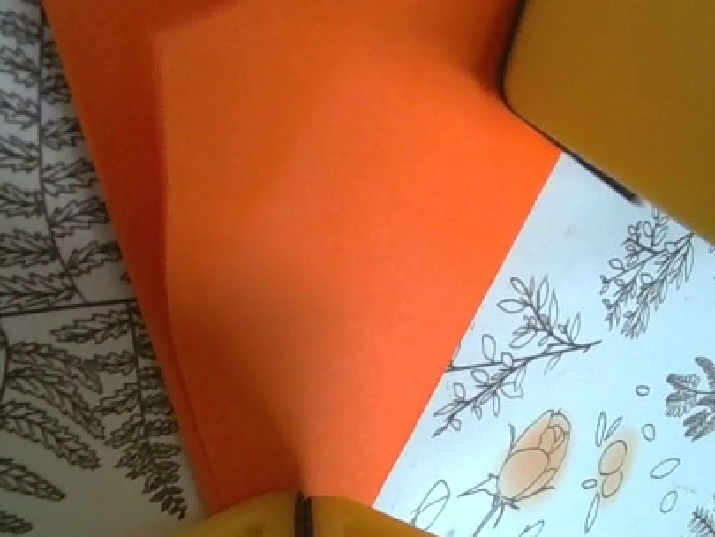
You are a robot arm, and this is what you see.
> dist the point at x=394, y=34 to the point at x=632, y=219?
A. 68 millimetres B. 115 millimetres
A
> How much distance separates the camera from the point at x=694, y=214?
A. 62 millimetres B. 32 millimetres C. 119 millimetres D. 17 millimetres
A
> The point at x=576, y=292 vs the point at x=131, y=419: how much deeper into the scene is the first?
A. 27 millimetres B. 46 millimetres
B
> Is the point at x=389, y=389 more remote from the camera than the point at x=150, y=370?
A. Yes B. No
A
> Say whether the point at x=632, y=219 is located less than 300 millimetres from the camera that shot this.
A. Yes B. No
A
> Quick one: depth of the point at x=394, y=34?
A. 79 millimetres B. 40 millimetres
A
